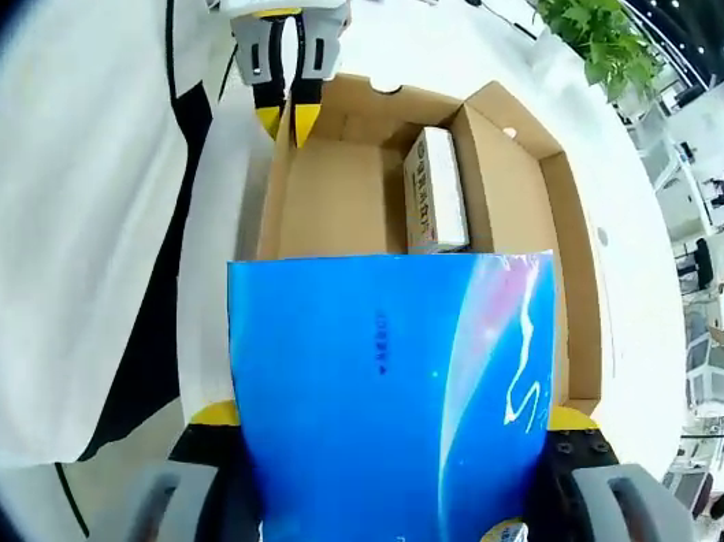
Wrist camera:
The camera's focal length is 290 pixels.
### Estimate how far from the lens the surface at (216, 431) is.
2.9 inches

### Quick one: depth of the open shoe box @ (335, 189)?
10.6 inches

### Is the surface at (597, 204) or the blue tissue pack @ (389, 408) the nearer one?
The blue tissue pack @ (389, 408)

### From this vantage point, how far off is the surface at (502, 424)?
2.4 inches

